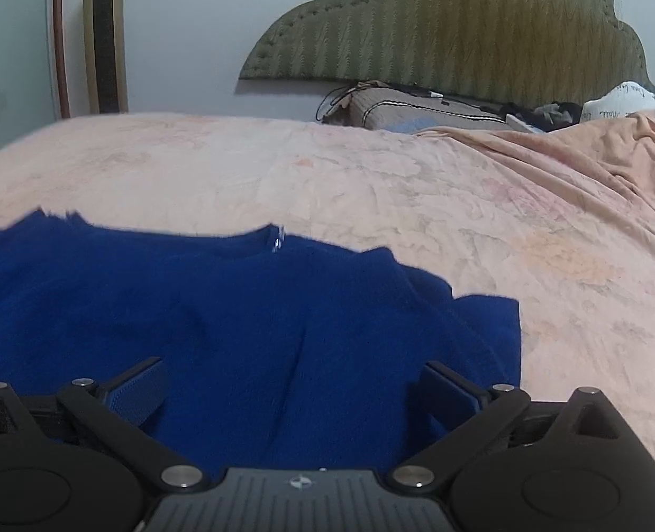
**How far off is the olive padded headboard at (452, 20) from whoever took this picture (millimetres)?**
Looks like 1160 mm.

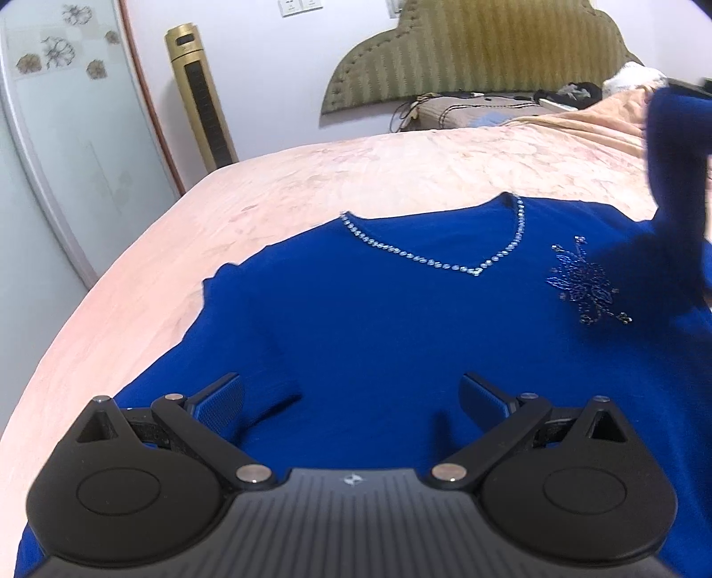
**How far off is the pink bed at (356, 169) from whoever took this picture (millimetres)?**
Looks like 477 mm.

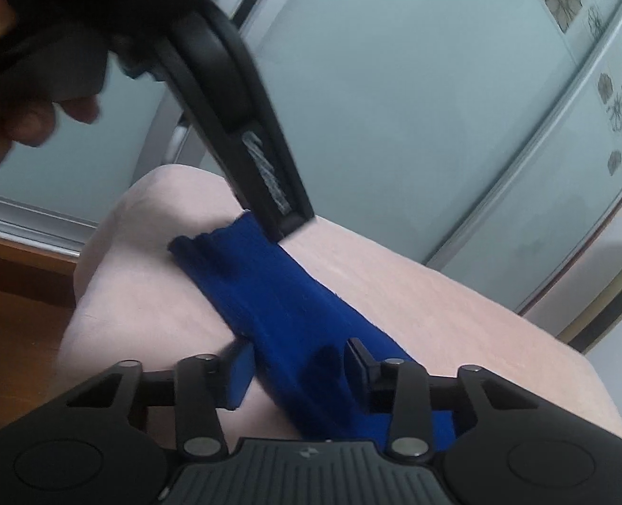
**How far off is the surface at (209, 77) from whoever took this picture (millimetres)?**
Looks like 98 mm.

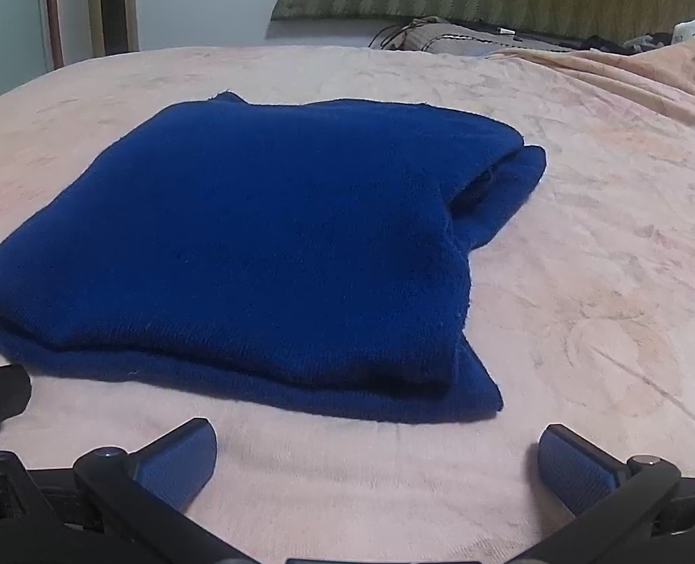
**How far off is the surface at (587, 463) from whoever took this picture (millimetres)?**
Looks like 97 mm.

